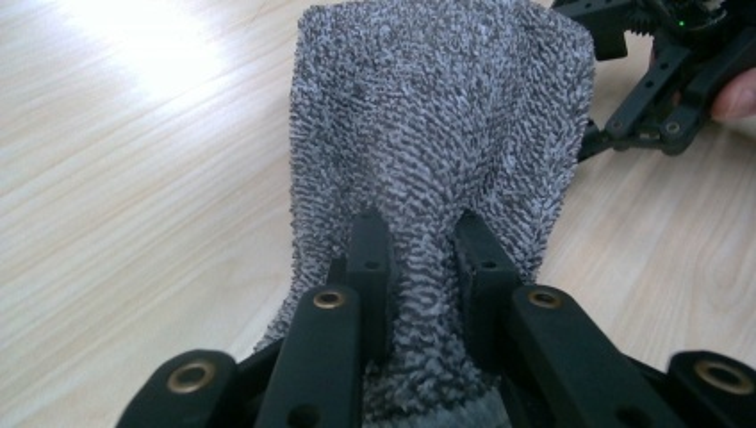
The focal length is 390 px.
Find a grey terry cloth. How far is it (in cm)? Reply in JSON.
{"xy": [443, 88], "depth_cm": 9.2}
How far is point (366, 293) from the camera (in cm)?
7.0
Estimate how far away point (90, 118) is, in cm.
22.2
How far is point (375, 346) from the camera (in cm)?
7.3
